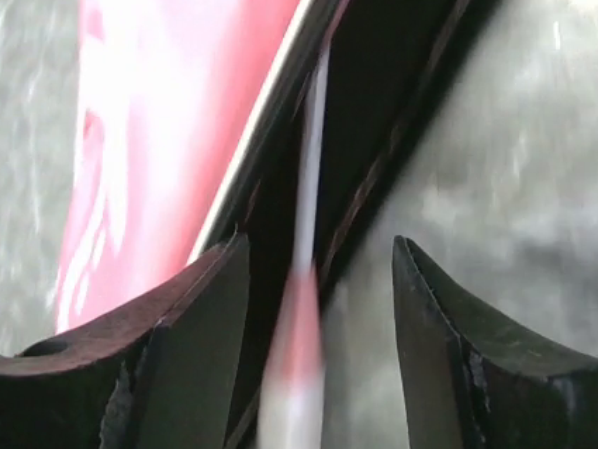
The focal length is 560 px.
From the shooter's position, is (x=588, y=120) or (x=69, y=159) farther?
(x=69, y=159)

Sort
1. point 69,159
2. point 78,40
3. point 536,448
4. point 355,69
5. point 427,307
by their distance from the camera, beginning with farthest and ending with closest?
1. point 69,159
2. point 78,40
3. point 355,69
4. point 427,307
5. point 536,448

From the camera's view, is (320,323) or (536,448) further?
(320,323)

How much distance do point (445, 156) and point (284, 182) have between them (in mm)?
51

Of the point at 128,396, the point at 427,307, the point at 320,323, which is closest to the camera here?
the point at 128,396

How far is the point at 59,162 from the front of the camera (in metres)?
0.326

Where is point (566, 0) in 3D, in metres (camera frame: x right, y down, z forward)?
(0.071, -0.060, 0.138)

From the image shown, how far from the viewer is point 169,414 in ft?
0.287

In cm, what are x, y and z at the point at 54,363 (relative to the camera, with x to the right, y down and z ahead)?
(-2.9, 1.6, 6.9)

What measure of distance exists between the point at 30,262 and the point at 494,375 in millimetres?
378

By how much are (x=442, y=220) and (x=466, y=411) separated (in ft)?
0.395

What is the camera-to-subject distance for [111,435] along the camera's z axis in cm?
6.7

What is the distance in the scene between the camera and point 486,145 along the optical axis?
162 mm

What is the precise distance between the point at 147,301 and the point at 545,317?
12.0 centimetres

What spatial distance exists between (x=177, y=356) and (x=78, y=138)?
0.815ft

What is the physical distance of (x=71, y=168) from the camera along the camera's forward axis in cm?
31.9

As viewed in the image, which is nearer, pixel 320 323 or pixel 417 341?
pixel 417 341

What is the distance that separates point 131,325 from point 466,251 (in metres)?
0.118

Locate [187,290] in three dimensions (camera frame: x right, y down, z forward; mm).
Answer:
(-21, 12, 106)

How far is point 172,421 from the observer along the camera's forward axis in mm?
89

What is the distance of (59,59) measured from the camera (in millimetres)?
300

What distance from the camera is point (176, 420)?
0.091 m

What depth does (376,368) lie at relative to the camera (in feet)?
0.697
